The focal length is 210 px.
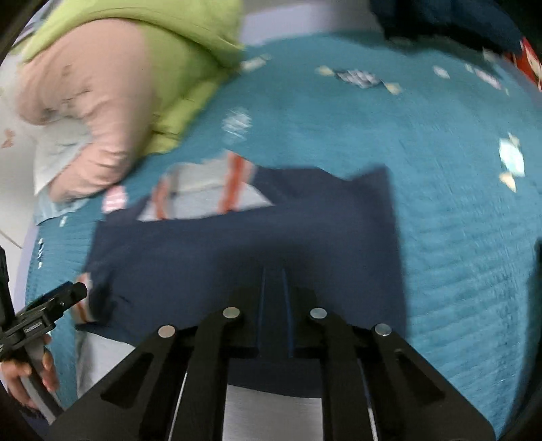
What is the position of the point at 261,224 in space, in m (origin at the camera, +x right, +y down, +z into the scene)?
(-0.010, 0.004, 0.211)

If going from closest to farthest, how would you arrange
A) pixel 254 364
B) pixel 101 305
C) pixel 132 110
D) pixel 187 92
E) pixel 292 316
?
pixel 292 316 < pixel 254 364 < pixel 101 305 < pixel 132 110 < pixel 187 92

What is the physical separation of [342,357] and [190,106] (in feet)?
1.47

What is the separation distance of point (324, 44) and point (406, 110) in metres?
0.43

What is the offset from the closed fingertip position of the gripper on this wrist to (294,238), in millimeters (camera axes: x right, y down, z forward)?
(21, -20, 64)

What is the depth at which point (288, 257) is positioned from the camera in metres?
0.19

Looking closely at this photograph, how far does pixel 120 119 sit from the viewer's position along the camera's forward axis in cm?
24.9

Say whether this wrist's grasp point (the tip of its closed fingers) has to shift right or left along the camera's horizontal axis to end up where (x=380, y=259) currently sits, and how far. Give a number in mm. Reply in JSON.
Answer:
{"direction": "right", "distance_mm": 94}

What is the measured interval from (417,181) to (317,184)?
11.8 cm

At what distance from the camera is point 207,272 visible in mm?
201

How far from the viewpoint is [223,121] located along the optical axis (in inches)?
13.42

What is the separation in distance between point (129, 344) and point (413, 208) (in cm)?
35.6

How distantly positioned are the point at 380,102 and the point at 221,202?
0.962ft

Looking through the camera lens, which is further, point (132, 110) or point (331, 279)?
point (132, 110)

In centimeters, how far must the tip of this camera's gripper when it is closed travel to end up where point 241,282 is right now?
6.8

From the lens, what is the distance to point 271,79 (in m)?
0.39

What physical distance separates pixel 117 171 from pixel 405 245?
1.472 ft

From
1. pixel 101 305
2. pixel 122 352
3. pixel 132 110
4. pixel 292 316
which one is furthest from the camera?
pixel 132 110

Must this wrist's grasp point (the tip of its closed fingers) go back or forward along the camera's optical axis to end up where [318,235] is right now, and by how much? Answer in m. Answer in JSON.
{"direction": "forward", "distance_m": 0.059}

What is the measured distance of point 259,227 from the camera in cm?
20.9

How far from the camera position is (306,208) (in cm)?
20.6

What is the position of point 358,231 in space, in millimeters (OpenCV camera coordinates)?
(80, 10, 180)

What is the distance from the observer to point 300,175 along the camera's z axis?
0.23m

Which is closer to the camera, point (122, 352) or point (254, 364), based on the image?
point (254, 364)

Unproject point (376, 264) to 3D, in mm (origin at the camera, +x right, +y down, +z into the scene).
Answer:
(90, 38, 162)

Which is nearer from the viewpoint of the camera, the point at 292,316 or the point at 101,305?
the point at 292,316

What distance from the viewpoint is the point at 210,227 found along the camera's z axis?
226 millimetres
